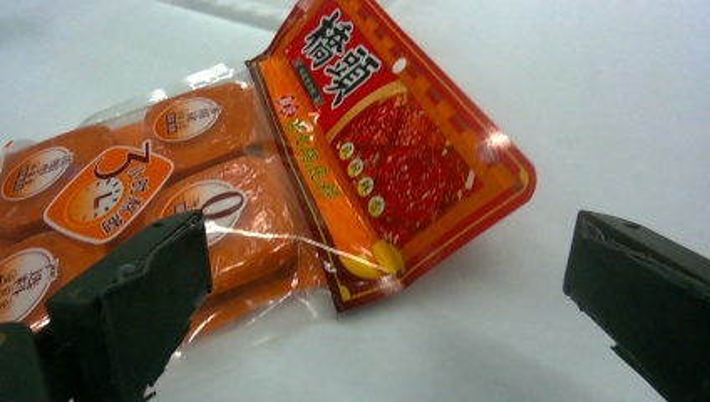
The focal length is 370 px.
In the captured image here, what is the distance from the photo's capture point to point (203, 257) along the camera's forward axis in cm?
8.5

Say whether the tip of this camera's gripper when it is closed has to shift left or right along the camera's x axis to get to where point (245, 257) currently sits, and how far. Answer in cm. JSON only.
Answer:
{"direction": "left", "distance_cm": 5.3}

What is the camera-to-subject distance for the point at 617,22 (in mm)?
238

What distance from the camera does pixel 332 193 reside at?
0.164 meters

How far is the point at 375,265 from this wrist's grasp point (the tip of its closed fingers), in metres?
0.037

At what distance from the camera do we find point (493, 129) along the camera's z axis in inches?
5.06

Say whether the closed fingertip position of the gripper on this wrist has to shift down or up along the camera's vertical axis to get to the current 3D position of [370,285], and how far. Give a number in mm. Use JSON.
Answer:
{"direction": "down", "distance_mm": 27}

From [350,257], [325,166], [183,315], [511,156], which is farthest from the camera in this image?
[325,166]

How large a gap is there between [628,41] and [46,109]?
0.397m

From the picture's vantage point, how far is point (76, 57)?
299mm

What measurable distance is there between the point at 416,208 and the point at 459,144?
0.029 meters

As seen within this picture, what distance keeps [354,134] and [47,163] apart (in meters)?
0.160

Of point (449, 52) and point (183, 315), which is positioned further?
point (449, 52)

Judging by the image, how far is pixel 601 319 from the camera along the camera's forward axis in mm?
78

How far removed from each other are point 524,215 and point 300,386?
0.401 ft

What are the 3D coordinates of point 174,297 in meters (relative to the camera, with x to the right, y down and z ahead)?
(-0.036, 0.020, 0.074)

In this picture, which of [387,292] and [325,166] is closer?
[387,292]

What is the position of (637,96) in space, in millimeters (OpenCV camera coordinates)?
(157, -58, 200)

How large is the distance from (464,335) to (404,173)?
68 mm

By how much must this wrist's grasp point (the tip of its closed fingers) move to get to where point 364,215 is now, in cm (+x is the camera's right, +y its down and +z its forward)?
(-0.5, 0.0, 4.2)

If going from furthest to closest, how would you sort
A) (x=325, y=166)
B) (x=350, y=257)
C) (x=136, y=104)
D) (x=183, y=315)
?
(x=136, y=104)
(x=325, y=166)
(x=350, y=257)
(x=183, y=315)

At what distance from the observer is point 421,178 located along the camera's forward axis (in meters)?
0.142

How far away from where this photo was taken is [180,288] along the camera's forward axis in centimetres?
7.5

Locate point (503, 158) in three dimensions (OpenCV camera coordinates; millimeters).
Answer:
(51, -14, 123)

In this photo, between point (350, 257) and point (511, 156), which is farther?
point (350, 257)

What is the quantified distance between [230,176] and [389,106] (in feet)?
0.262

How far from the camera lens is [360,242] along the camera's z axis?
14.9 cm
